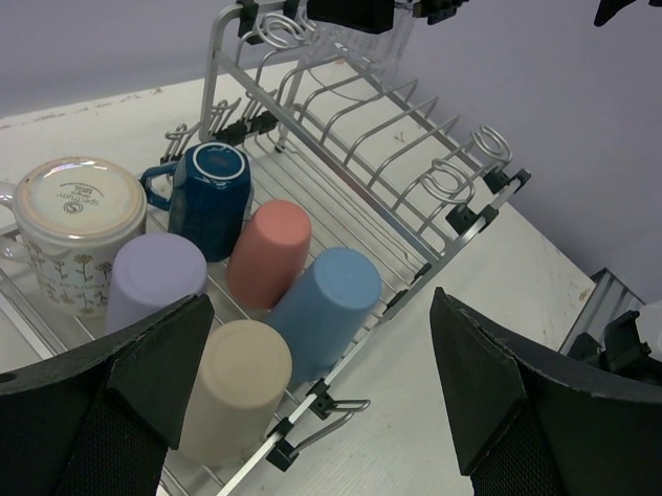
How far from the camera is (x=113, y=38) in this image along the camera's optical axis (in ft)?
1.878

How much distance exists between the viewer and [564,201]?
772 millimetres

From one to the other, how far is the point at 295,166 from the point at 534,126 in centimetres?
46.4

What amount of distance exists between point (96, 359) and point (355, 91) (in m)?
0.805

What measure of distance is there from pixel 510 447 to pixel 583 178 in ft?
2.596

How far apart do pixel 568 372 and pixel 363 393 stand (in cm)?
41.6

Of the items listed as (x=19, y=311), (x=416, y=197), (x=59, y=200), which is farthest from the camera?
(x=416, y=197)

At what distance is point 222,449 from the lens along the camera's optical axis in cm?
29.8

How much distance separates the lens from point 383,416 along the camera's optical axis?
0.457 meters

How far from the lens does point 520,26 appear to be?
2.315ft

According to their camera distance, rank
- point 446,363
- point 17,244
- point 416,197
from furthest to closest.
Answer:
1. point 416,197
2. point 17,244
3. point 446,363

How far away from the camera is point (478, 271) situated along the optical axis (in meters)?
0.648

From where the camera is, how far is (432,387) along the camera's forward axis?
1.637ft

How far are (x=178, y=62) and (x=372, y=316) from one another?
20.49 inches

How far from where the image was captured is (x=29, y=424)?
6.5 centimetres

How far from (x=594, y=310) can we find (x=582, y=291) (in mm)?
41

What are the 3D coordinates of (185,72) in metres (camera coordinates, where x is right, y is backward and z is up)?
(-0.244, -0.691, 0.296)

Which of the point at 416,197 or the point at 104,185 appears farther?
the point at 416,197

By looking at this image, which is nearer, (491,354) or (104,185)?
(491,354)

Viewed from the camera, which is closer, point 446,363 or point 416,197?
point 446,363

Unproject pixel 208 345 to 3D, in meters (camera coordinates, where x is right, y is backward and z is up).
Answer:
(-0.077, -0.257, -0.062)

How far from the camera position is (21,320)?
32.8cm

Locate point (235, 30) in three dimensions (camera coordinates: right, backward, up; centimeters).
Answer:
(-16.5, -70.5, 37.4)
